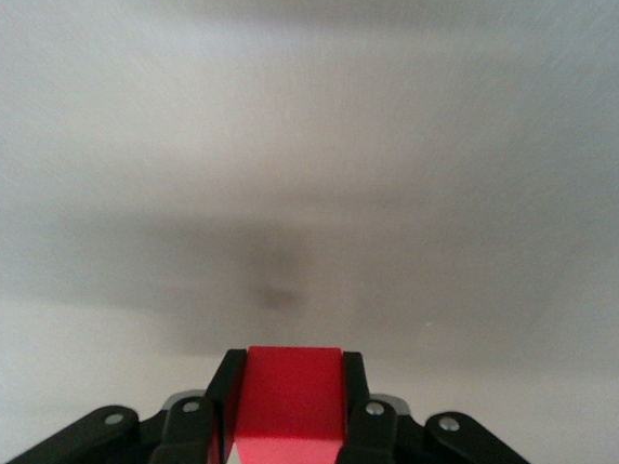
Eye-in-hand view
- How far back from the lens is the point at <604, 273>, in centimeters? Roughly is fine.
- Approximately 16 centimeters.
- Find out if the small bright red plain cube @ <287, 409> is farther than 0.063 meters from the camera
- yep
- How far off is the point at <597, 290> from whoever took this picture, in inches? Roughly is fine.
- Roughly 6 inches from the viewpoint.
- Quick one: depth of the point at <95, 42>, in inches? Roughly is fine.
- Its depth is about 5 inches.
